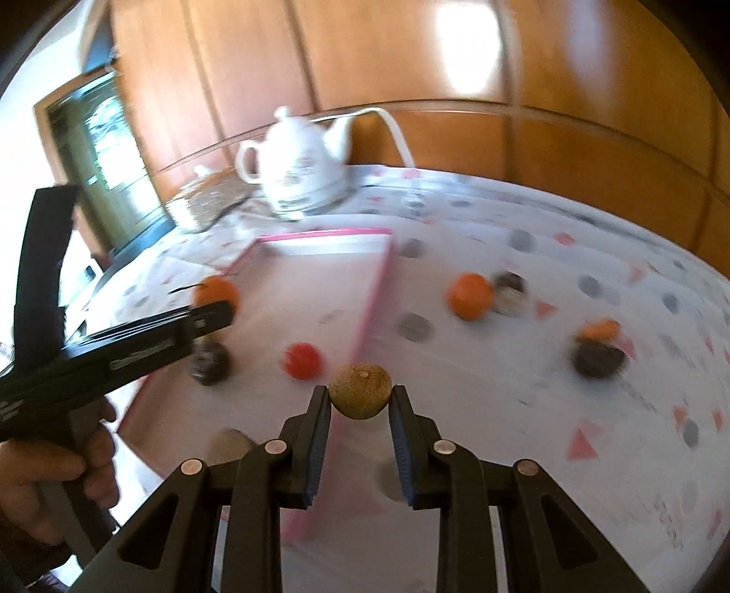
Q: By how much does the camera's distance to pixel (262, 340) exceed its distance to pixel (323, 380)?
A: 4.1 cm
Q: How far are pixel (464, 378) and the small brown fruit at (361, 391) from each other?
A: 11.3 cm
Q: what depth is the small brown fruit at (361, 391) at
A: 11.0 cm
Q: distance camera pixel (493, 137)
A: 33.9 cm
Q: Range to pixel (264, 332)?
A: 25.6 cm
